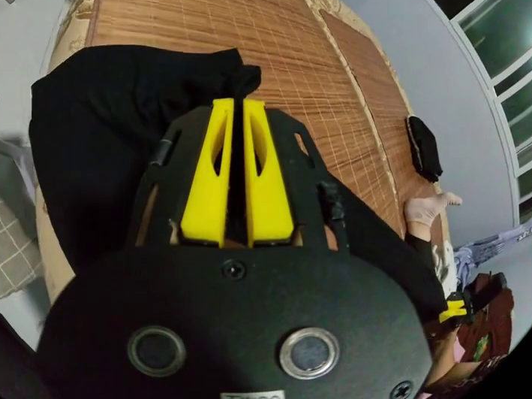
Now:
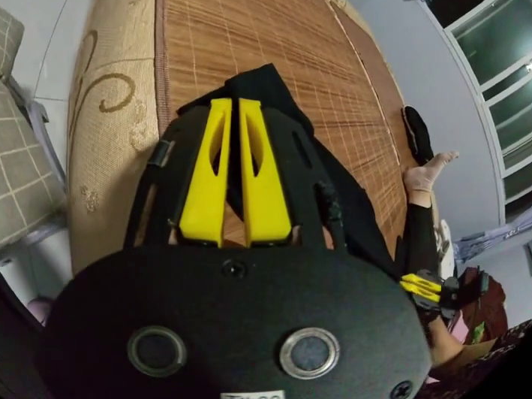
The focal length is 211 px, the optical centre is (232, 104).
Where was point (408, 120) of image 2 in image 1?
[413, 133]
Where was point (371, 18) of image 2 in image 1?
[373, 14]
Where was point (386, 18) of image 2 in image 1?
[388, 13]
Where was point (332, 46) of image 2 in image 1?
[314, 72]
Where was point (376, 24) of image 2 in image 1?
[379, 20]
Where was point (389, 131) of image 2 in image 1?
[387, 156]
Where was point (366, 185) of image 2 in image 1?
hidden
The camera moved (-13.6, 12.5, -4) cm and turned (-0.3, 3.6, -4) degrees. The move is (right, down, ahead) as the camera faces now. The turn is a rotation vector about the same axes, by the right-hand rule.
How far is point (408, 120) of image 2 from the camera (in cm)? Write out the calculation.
Match in image 1: (413, 133)
Lens distortion: too large to triangulate
Depth by eye ≈ 106.7 cm
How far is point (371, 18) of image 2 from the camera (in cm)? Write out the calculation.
Match in image 1: (373, 14)
Lens distortion: too large to triangulate
Depth by eye ≈ 239.3 cm
